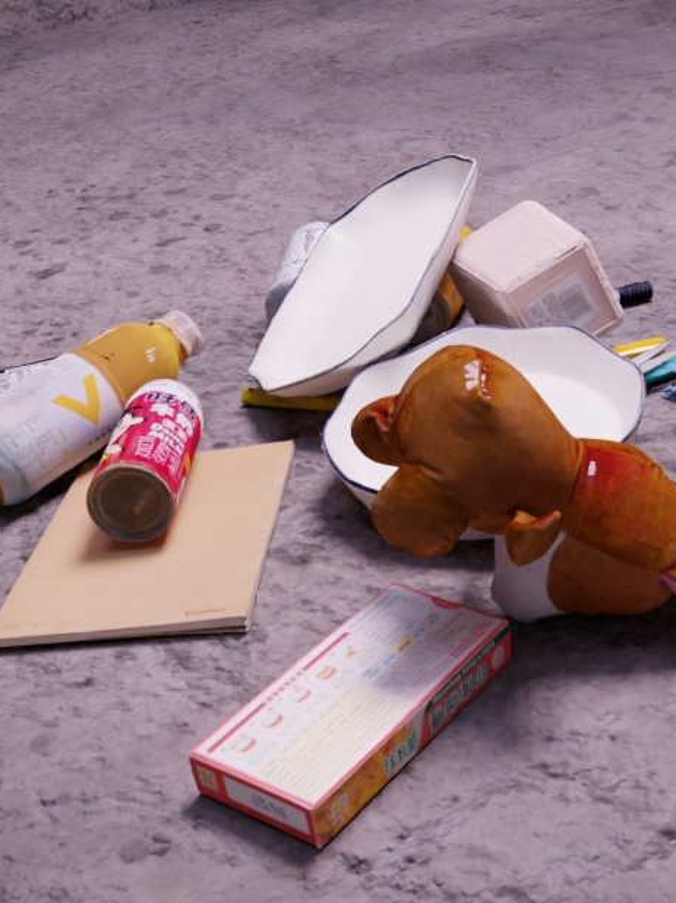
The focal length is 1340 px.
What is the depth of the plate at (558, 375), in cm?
85.8
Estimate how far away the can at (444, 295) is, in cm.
110.7
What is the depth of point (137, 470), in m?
0.835
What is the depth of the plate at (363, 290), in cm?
100.9
